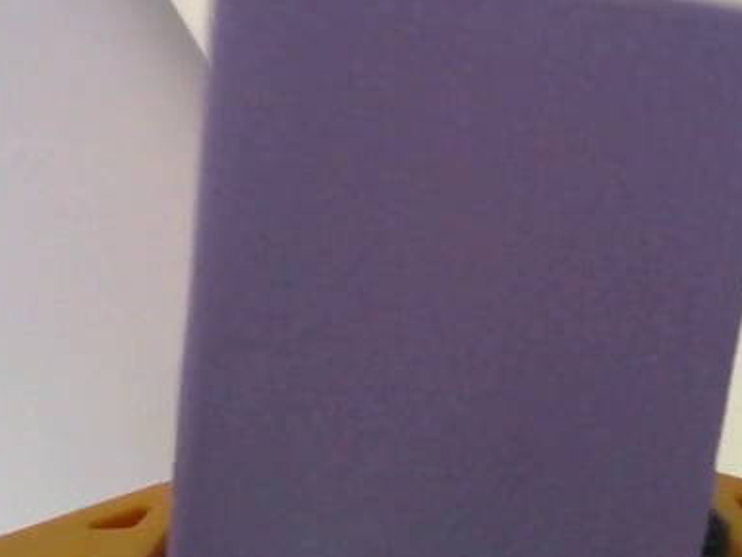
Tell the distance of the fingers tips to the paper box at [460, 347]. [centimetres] Roughly 4.2 centimetres.
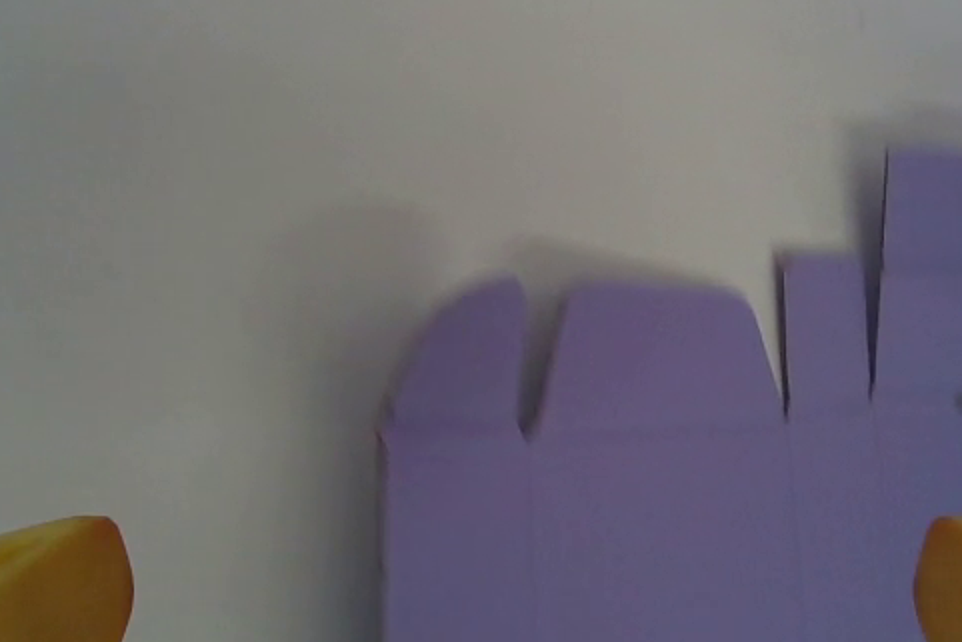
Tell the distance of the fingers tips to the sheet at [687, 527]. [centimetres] Roughly 13.3 centimetres.
